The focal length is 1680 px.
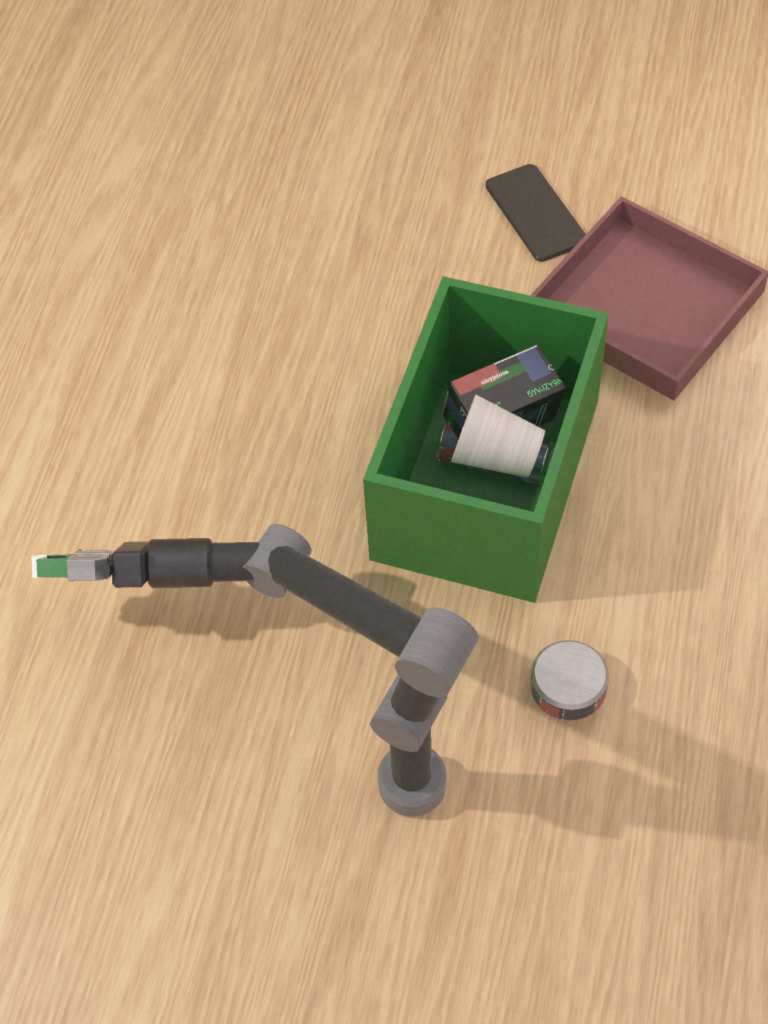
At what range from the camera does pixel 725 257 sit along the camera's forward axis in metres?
2.15

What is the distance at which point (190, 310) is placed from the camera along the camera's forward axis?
217.7cm

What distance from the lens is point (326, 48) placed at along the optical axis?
2.44 metres

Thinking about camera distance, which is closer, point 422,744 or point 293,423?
point 422,744

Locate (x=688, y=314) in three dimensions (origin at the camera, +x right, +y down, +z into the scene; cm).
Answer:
(38.8, -25.2, 214.1)

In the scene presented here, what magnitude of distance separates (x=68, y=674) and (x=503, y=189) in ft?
2.90

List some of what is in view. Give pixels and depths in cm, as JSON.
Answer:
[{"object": "box", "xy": [508, 389], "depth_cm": 193.7}, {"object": "cup", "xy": [498, 440], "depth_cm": 184.2}]

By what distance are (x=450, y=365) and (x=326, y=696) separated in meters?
0.47

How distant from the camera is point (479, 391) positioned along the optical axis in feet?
6.34

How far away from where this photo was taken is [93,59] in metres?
2.44

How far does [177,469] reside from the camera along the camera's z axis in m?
2.04

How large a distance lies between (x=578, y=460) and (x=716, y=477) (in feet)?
0.54

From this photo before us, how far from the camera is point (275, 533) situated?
182.2cm

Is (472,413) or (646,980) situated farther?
(472,413)

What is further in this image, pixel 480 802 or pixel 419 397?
pixel 419 397

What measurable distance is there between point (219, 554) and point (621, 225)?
2.530 ft

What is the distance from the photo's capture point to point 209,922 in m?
1.73

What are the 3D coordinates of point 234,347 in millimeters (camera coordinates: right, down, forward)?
(-191, -210, 2142)
